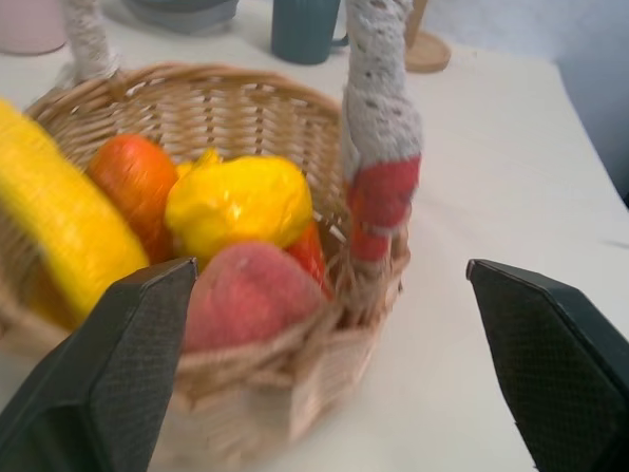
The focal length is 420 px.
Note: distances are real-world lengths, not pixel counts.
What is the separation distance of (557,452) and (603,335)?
2.2 cm

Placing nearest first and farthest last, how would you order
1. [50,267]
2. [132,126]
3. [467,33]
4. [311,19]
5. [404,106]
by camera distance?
[404,106] → [50,267] → [132,126] → [311,19] → [467,33]

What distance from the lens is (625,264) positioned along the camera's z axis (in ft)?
1.107

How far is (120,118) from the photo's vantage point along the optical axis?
0.811ft

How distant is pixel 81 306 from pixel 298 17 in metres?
0.404

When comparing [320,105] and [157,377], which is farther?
[320,105]

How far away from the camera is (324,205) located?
26.9 cm

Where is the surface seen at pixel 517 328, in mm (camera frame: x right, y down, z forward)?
(39, 18, 81)

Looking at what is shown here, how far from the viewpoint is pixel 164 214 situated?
211mm

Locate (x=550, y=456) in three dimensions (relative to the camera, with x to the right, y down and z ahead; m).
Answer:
(0.040, 0.038, 0.072)

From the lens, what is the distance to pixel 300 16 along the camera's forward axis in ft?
1.500

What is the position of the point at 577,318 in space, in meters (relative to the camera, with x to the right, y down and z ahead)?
(0.043, 0.013, 0.068)

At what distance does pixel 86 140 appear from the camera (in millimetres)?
238

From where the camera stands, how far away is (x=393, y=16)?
0.097 metres

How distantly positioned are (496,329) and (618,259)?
1.065ft

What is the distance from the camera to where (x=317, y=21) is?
463 mm

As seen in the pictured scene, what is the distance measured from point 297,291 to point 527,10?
63.5 cm

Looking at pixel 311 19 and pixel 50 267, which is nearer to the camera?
pixel 50 267

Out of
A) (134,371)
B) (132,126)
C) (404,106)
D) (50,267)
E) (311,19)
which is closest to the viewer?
(134,371)

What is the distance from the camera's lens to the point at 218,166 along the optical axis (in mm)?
213

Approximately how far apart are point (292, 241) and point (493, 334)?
14.4 cm

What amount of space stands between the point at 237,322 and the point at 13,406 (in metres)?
0.093

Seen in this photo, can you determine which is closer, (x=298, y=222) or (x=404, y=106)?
(x=404, y=106)
